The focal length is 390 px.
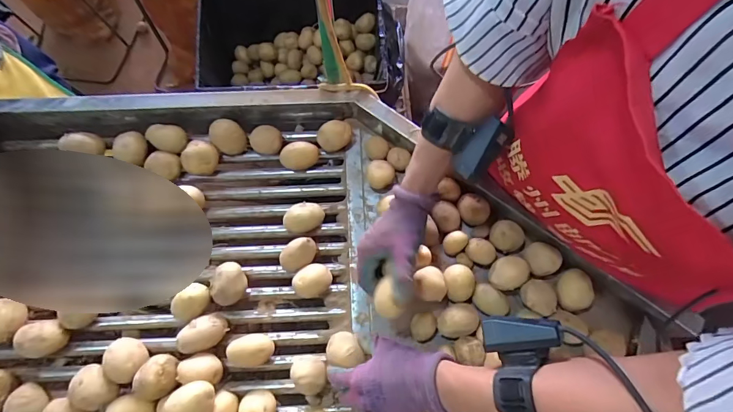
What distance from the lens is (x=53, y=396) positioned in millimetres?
509

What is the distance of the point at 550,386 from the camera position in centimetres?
33.4

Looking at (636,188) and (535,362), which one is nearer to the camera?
(636,188)

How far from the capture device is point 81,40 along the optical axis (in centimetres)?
143.5

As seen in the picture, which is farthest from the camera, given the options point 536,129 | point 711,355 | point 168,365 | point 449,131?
point 168,365

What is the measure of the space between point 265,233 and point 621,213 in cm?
45.0

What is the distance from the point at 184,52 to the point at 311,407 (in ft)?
4.442

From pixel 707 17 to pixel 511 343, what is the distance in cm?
28.8

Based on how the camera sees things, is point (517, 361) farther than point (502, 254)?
No

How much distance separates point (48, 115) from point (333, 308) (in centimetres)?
50.6

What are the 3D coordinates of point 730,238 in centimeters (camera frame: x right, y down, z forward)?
(21.6, 1.9, 23.3)

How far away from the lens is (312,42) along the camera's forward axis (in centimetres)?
95.4

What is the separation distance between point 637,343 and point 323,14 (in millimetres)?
590

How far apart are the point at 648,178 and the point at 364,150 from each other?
390 mm

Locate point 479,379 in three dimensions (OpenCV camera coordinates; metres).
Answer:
(0.109, 0.168, 0.379)

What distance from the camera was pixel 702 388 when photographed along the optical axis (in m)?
0.250

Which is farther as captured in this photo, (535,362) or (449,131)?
(449,131)

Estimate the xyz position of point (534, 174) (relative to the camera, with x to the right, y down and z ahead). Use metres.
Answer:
(0.166, -0.031, 0.388)

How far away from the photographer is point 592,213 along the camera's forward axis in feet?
1.166

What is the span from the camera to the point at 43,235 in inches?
20.59

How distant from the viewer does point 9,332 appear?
0.503 meters

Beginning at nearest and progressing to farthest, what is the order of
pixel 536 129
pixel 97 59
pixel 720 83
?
pixel 720 83 → pixel 536 129 → pixel 97 59

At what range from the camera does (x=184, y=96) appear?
577mm
